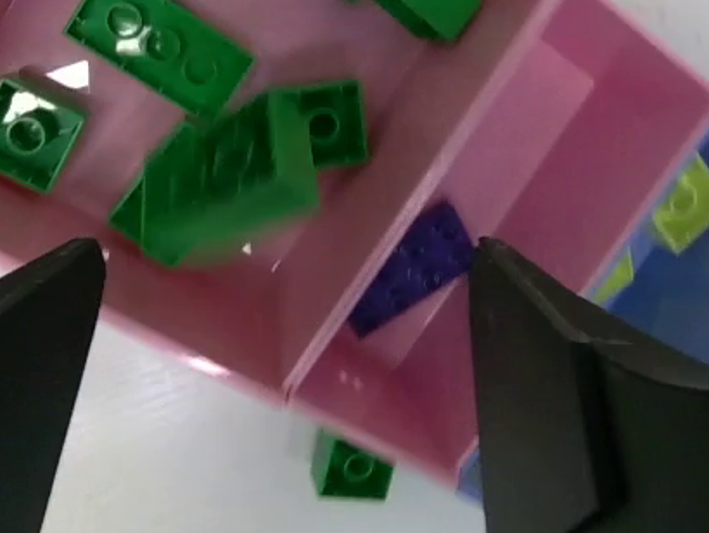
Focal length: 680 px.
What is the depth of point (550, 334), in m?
0.09
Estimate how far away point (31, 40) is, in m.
0.25
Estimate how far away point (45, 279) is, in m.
0.12
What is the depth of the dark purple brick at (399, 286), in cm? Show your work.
Actual size ≈ 6.5 cm
Edges: (354, 332), (463, 223)
Size in pixels = √((463 − 354)² + (332 − 223)²) = 154 px
Distance from the camera = focal length × actual size / size in pixels = 680 × 6.5 / 154 = 28.7 cm
